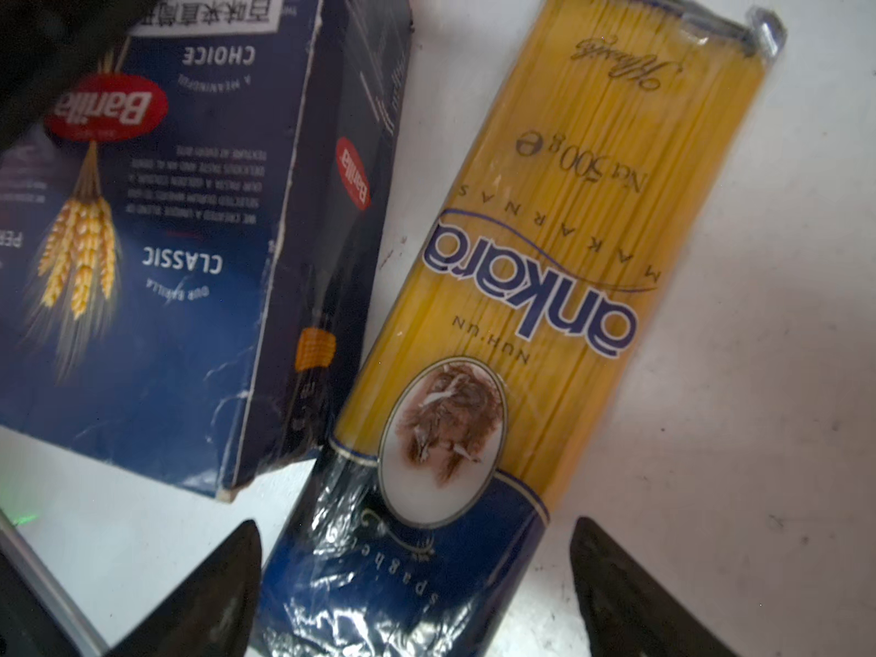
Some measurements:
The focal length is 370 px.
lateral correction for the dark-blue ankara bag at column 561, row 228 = Right
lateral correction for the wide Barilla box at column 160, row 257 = Left
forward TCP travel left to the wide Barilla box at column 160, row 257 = 4 cm
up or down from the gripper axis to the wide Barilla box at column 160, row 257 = Up
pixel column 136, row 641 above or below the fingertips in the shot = Below
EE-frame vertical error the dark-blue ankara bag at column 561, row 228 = Up: 6 cm
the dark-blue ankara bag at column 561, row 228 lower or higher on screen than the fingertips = Higher
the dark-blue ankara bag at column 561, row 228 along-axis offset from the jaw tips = 7 cm
